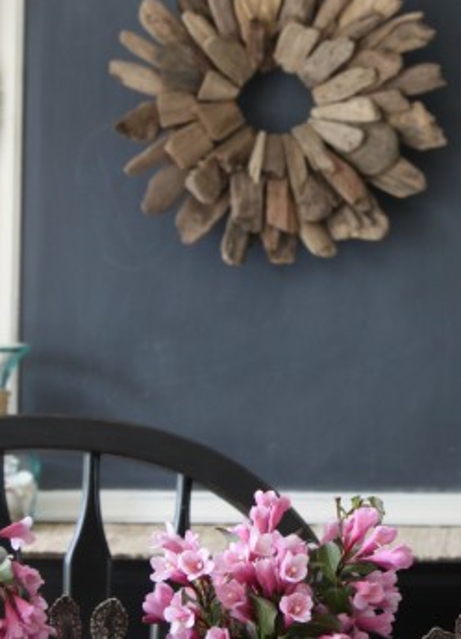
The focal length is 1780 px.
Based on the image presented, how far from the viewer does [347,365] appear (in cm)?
268

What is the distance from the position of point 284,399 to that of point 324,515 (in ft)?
0.61

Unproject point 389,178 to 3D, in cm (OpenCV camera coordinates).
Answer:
(24, -21, 263)

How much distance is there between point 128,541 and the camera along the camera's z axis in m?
2.46

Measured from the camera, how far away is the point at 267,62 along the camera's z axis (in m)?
2.67

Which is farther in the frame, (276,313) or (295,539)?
(276,313)

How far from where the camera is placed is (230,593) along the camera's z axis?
3.04 ft

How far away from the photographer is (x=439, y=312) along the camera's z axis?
267 centimetres

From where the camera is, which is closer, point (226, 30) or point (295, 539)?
point (295, 539)

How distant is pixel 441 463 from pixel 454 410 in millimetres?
83

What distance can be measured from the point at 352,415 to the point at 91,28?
709 millimetres

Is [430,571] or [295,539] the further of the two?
[430,571]

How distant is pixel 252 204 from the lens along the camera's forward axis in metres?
2.64

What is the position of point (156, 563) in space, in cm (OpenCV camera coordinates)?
(-4, 13, 95)

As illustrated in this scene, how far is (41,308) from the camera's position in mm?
2701

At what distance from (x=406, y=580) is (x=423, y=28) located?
82cm

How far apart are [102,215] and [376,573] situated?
1781 mm

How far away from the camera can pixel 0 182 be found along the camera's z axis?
106 inches

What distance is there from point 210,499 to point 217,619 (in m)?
1.73

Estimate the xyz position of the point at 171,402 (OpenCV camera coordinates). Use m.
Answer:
(-0.09, 0.13, 2.70)

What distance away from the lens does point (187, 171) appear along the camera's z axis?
2665mm
